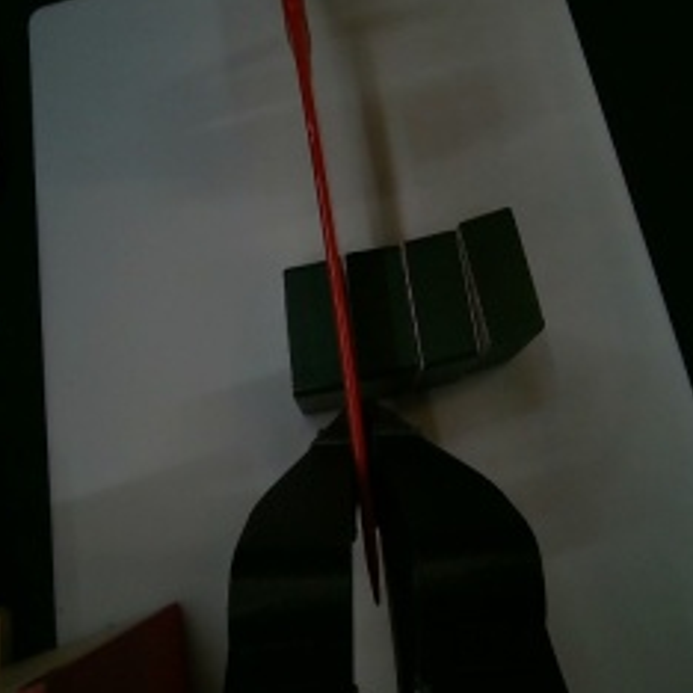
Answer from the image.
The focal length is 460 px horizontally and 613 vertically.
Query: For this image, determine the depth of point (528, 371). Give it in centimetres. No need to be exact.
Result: approx. 20 cm
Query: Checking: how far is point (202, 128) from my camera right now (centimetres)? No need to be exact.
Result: approx. 23 cm
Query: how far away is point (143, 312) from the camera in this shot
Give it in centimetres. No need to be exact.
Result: approx. 21 cm
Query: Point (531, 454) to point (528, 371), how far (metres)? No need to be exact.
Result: approx. 0.03 m
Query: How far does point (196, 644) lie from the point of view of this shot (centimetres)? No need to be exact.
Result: approx. 19 cm
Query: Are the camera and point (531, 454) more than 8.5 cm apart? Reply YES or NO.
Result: YES
